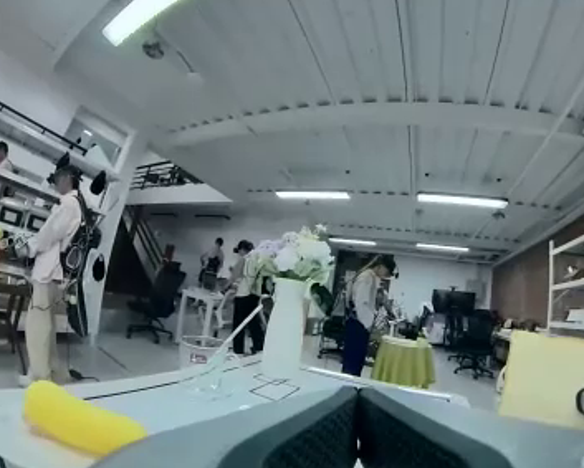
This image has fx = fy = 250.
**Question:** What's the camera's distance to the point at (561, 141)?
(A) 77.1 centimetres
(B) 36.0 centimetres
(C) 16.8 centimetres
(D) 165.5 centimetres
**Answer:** (D)

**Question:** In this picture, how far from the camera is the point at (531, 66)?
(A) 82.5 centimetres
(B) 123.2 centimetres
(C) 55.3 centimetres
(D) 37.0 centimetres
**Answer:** (B)

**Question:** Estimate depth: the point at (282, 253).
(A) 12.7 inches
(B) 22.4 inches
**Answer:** (B)

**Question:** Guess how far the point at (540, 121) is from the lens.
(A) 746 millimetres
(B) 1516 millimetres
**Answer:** (B)

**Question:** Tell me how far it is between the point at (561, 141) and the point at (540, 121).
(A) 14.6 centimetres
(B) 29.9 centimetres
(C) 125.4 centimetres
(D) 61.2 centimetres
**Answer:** (D)

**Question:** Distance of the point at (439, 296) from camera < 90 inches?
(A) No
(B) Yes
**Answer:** (A)

